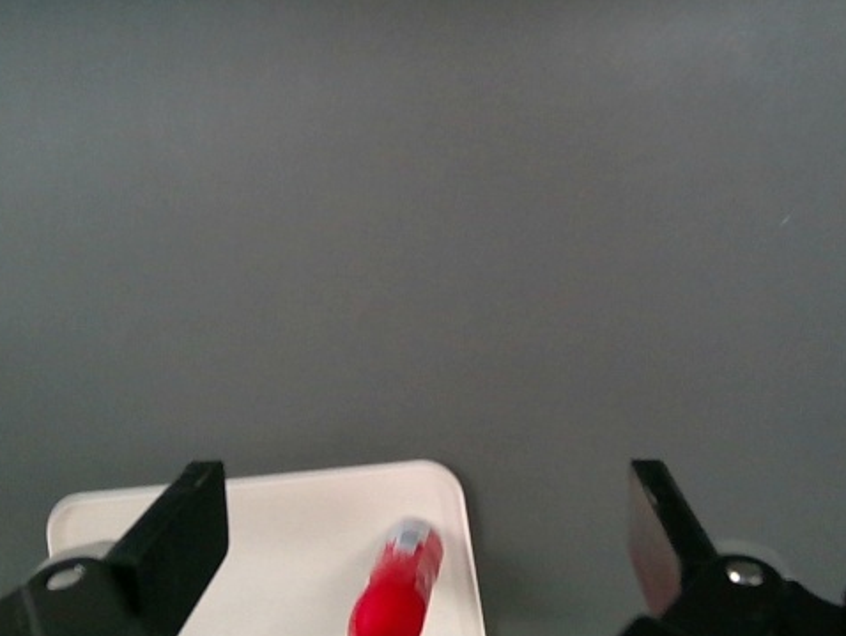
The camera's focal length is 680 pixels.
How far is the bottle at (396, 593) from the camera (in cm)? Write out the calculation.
Actual span ≈ 4.8 cm
Endpoints: (367, 584), (429, 605)
Apparent span = √((429 − 367)² + (605 − 584)²) = 65 px
Distance from the camera = focal length × actual span / apparent span = 680 × 4.8 / 65 = 50.2 cm
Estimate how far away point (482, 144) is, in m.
0.55
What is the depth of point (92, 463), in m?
0.60
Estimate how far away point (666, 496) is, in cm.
11.8
